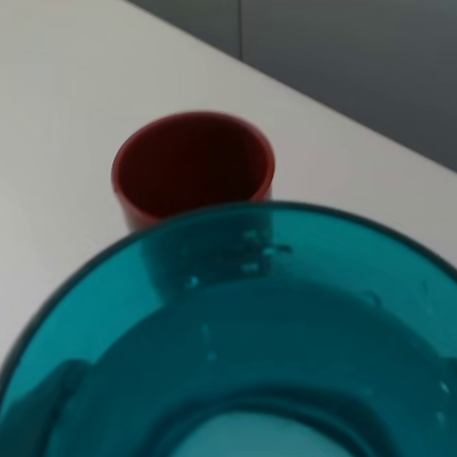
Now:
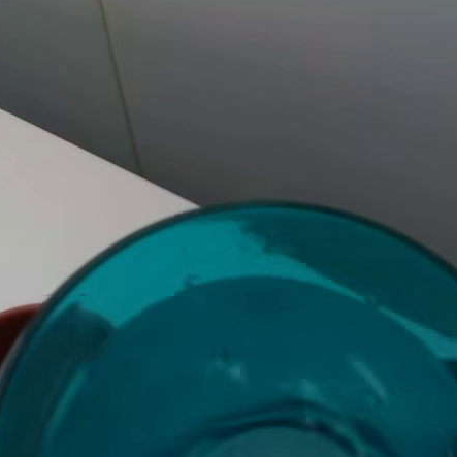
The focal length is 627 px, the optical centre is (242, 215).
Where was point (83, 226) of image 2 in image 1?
[216, 95]
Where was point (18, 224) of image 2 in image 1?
[164, 89]
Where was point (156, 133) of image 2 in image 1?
[268, 55]
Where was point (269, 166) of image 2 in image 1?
[369, 86]
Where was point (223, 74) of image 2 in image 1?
out of view
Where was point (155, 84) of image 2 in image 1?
[276, 6]
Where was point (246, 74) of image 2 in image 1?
out of view
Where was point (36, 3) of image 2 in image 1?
out of view
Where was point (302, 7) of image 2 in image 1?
out of view
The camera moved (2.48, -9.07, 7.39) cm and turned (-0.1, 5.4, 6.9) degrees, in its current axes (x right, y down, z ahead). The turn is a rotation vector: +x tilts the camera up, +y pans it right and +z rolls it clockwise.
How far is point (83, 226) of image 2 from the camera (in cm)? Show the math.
In image 1: (216, 95)
Lens distortion: small
With the camera's turn undone = (216, 95) rotated by (0.1, -5.4, -6.9) degrees = (142, 100)
Parallax in y = 100 - 226 = -126 px
Pixels from centre = 100 - 215 = -115 px
Depth = (focal length * move down - pixels from centre * move ahead) / parallax = (627 * (-9.07) - (-115) * 7.39) / (-126) = (-5686.89 - (-849.85)) / (-126) = -4837.04 / (-126) = 38.4 cm
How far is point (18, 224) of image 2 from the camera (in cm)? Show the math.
In image 1: (164, 89)
Lens distortion: small
With the camera's turn undone = (164, 89) rotated by (0.1, -5.4, -6.9) degrees = (88, 100)
Parallax in y = 100 - 224 = -124 px
Pixels from centre = 100 - 215 = -115 px
Depth = (focal length * move down - pixels from centre * move ahead) / parallax = (627 * (-9.07) - (-115) * 7.39) / (-124) = (-5686.89 - (-849.85)) / (-124) = -4837.04 / (-124) = 39.0 cm
